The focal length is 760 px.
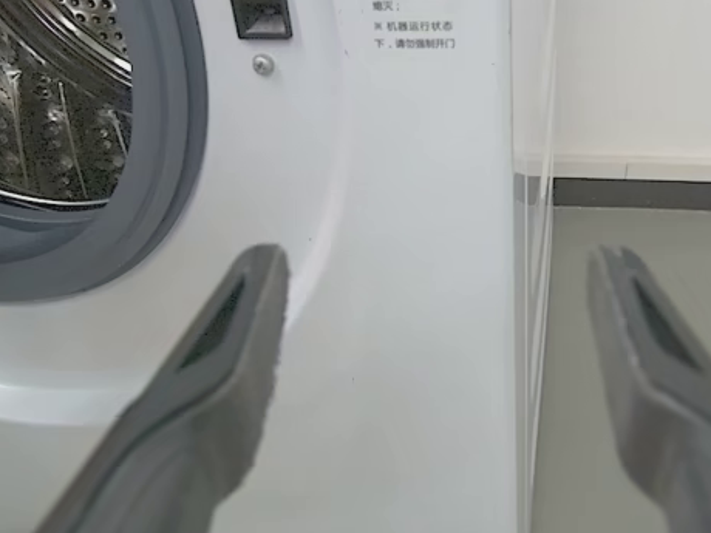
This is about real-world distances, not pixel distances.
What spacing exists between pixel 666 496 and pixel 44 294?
40.9 cm

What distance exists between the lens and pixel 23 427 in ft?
1.614

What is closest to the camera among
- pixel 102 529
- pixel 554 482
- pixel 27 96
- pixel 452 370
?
pixel 102 529

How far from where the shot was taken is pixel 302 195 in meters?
0.345

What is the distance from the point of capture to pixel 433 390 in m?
0.380

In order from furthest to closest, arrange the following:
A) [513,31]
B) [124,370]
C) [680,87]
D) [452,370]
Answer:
[680,87] → [124,370] → [452,370] → [513,31]

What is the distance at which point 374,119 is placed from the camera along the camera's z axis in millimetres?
290

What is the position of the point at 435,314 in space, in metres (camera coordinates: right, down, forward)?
(0.036, 0.021, 0.347)

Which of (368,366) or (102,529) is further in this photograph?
(368,366)

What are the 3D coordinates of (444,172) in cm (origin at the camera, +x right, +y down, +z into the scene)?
(3.5, -3.8, 29.8)

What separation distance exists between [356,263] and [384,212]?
3.3 centimetres

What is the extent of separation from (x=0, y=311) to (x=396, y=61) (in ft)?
1.010

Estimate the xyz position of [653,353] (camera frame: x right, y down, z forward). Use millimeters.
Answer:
(34, 10, 87)

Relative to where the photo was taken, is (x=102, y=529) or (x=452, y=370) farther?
(x=452, y=370)

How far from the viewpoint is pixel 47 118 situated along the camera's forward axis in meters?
0.740

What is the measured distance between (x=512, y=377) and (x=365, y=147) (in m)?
0.139

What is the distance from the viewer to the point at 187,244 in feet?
1.275

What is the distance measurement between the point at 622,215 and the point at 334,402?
0.659 m

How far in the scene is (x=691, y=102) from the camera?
85.1 centimetres

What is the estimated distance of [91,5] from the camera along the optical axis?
759mm

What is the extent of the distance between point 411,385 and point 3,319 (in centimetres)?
24.9

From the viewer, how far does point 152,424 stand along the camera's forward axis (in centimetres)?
8.2

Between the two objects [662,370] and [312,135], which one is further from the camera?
[312,135]
